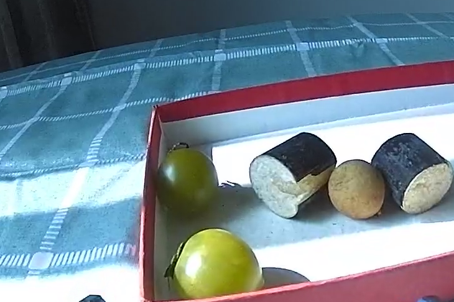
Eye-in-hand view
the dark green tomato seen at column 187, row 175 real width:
32 mm
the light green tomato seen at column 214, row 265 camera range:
173 mm
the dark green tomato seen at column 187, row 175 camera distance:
233 mm
